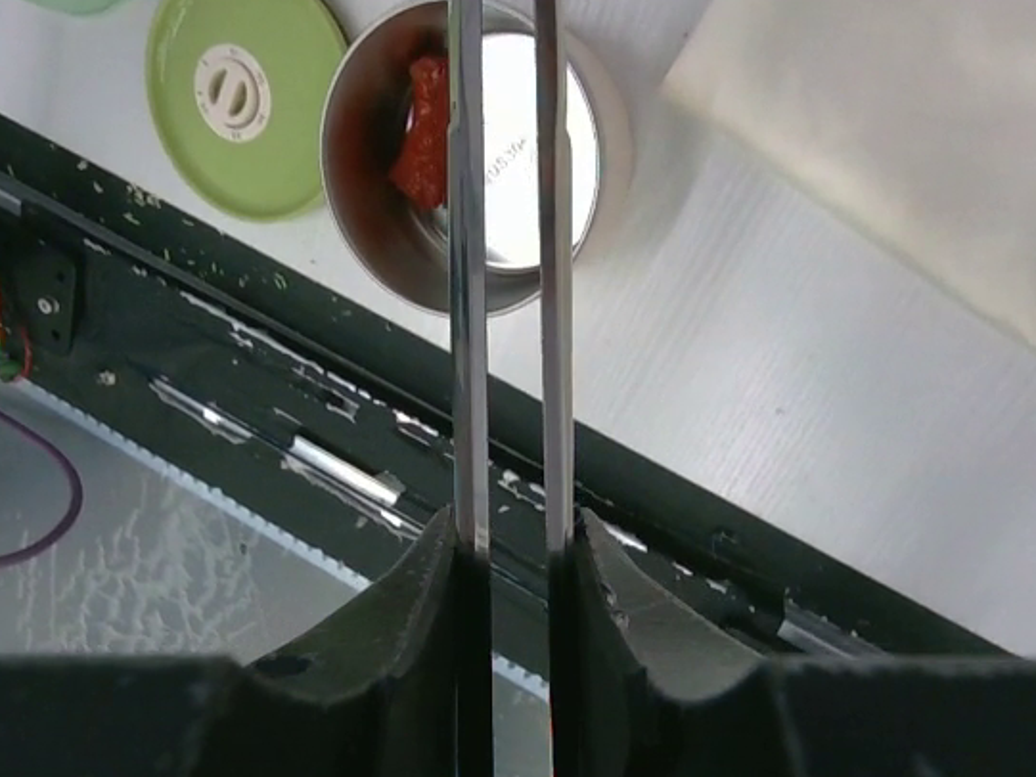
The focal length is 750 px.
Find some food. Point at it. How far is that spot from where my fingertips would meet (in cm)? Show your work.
Where the fingertips would meet: at (517, 517), depth ≈ 14.9 cm
Food: at (418, 173), depth ≈ 32.2 cm
Ahead = object depth - fingertip depth = 32.2 - 14.9 = 17.3 cm
Right of the fingertips ≈ -4.5 cm
Down from the fingertips ≈ -12.9 cm
Straight-line distance = √(ahead² + right² + down²) = √(17.3² + (-4.5)² + (-12.9)²) = 22.0 cm
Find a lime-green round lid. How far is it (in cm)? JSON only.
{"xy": [244, 43], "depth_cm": 34.2}
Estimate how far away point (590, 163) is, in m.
0.29
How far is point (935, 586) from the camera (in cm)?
34.3
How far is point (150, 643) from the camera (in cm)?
54.9
